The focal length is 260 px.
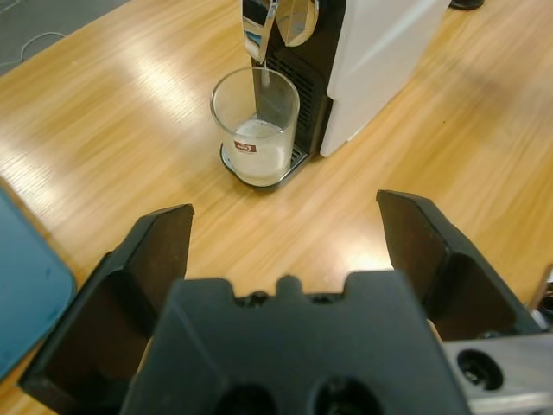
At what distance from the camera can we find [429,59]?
1.266 feet

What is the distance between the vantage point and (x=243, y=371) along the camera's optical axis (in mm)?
42

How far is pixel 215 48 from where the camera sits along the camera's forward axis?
1.222ft

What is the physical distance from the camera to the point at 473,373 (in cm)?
4.9

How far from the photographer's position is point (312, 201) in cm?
29.9

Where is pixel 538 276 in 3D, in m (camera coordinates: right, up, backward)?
(0.286, -0.058, -0.279)

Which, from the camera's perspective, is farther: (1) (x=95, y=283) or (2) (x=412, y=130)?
(2) (x=412, y=130)

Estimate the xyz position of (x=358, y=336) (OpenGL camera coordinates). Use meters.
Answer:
(0.014, -0.020, -0.046)

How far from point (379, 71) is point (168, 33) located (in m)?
0.328

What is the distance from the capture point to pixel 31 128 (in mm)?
314

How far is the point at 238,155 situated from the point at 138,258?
16.5 cm

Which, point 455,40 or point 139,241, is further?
point 455,40

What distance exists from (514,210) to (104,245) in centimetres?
47.0

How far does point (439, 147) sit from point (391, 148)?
0.208 feet

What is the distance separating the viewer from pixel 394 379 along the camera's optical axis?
0.040 meters

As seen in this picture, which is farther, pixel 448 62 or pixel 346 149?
pixel 448 62

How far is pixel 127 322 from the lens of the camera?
0.079 metres

